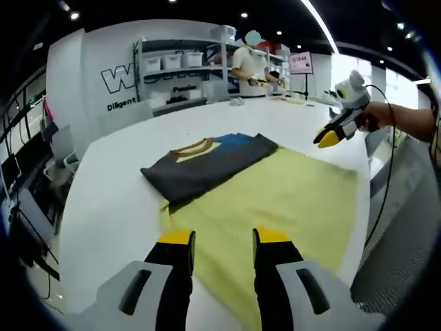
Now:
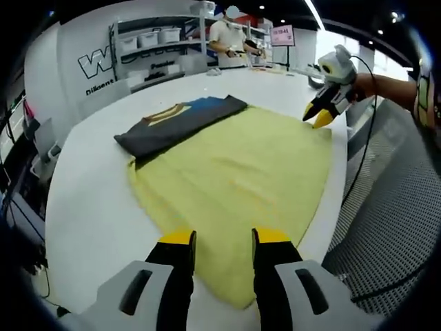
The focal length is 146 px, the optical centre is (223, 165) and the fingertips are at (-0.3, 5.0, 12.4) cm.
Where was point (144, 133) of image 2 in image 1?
[174, 171]
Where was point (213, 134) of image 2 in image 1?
[247, 180]
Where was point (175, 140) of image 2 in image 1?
[209, 185]
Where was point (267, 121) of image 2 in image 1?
[298, 165]
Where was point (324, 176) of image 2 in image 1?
[351, 225]
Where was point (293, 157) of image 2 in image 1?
[324, 206]
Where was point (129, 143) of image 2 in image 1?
[159, 182]
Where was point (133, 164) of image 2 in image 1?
[166, 209]
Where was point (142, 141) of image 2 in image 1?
[174, 182]
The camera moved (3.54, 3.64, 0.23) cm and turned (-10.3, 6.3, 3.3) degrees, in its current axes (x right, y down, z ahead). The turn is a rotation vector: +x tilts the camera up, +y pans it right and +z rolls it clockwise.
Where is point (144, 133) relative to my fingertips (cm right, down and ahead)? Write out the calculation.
Match in image 1: (174, 171)
Lens distortion: too large to triangulate
Depth: about 28.3 cm
Right of the camera: about -17.4 cm
Down from the camera: about -7.0 cm
Offset = (right, down, depth) - fingertips = (-17.4, -7.0, 28.3) - (-0.3, 5.0, 12.4) = (-17.1, -12.0, 15.9) cm
Between the fingers? no
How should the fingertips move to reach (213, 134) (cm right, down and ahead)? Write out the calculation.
Match in image 1: (247, 180)
Lens distortion: small
With the camera's turn undone = (247, 180) rotated by (10.3, -6.3, -3.3) degrees = (231, 153)
Parallax in y = 153 - 134 = 19 px
Pixels from centre = 153 - 165 = -12 px
Depth = (focal length * move down - pixels from centre * move ahead) / parallax = (146 * 3.64 - (-12) * 0.23) / 19 = (531.44 - (-2.76)) / 19 = 534.2 / 19 = 28.1 cm
Right of the camera: about -2.0 cm
Down from the camera: about -6.1 cm
Offset = (right, down, depth) - fingertips = (-2.0, -6.1, 28.1) - (-0.3, 5.0, 12.4) = (-1.7, -11.1, 15.7) cm
Between the fingers? no
